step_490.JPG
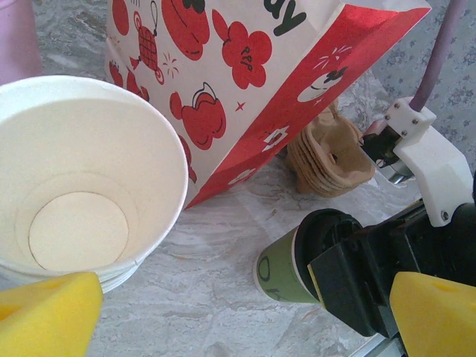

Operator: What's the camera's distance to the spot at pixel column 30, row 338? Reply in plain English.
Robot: The distance from the camera to the spot at pixel column 30, row 338 is 65 millimeters.
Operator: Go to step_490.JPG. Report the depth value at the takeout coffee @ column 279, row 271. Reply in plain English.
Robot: Relative to the camera, the takeout coffee @ column 279, row 271 sits at a depth of 285 millimeters.
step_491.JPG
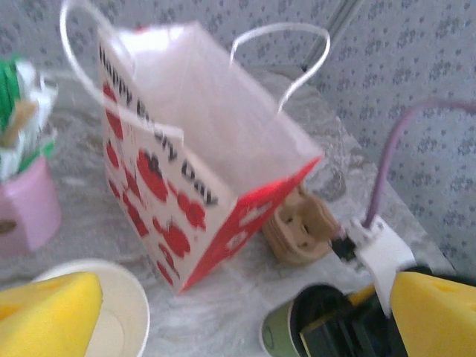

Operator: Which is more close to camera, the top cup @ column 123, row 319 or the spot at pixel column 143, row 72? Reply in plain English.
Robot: When the top cup @ column 123, row 319 and the spot at pixel column 143, row 72 are compared by distance to the camera, the closer is the top cup @ column 123, row 319.
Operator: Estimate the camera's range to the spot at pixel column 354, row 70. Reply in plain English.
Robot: The spot at pixel column 354, row 70 sits 832 millimeters from the camera.
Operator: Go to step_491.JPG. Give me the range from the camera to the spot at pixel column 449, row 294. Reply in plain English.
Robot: The image puts the spot at pixel column 449, row 294 at a depth of 72 millimeters.
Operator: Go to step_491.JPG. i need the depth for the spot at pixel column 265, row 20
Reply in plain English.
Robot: Along the camera's viewing axis, the spot at pixel column 265, row 20 is 729 millimeters out.
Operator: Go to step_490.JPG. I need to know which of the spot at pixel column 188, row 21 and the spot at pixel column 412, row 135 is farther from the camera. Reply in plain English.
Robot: Between the spot at pixel column 188, row 21 and the spot at pixel column 412, row 135, the object deeper in the scene is the spot at pixel column 188, row 21.
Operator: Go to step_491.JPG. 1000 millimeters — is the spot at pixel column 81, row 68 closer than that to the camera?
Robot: yes
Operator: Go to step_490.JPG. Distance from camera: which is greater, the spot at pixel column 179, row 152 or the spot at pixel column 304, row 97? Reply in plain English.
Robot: Between the spot at pixel column 179, row 152 and the spot at pixel column 304, row 97, the more distant from the lens is the spot at pixel column 304, row 97.
